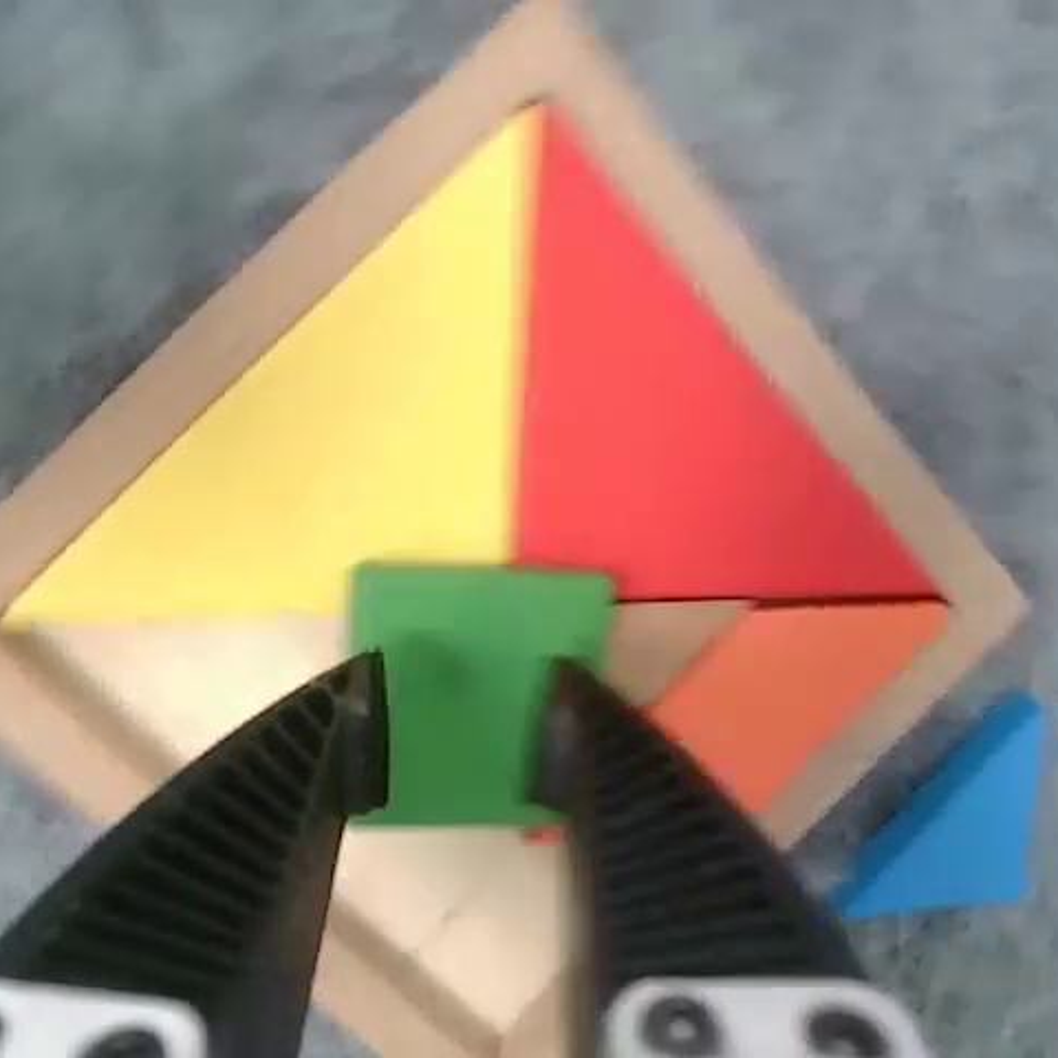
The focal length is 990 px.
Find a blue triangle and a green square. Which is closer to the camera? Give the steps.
Blue triangle: pixel (962, 816), depth ≈ 16.3 cm
Green square: pixel (477, 631), depth ≈ 13.3 cm
Compare the depths: 13.3 < 16.3
Closer: green square
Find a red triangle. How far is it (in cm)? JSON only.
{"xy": [675, 439], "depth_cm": 14.3}
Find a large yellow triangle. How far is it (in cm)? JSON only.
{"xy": [342, 461], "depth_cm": 13.7}
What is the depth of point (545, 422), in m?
0.140
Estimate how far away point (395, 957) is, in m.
0.154
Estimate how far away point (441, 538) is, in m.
0.140
